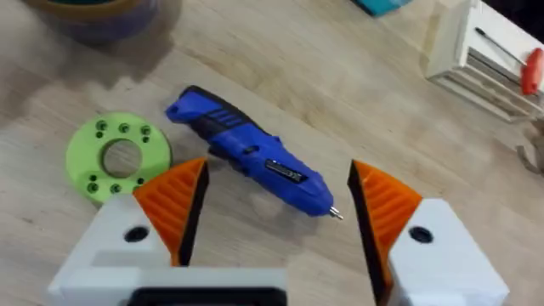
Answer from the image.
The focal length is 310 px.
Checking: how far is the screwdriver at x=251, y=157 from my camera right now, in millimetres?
approx. 312 millimetres
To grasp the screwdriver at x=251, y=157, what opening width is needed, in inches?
approx. 2 inches
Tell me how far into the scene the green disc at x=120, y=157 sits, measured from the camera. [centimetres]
approx. 31 centimetres
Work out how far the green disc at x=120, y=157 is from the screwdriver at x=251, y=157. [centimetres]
approx. 13 centimetres
